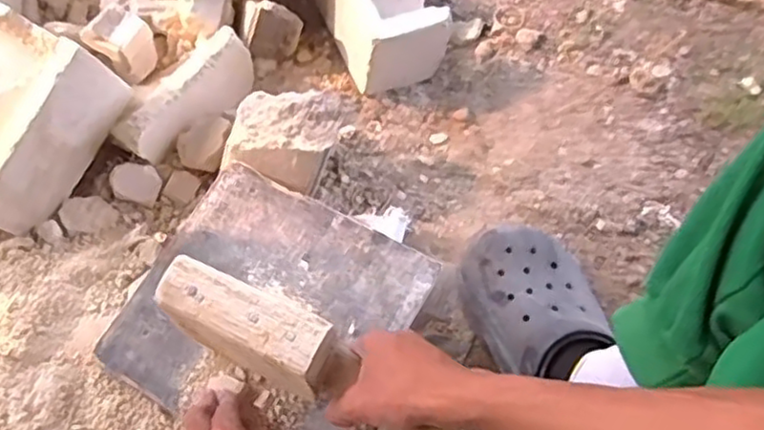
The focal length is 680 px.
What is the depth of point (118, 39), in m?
0.752
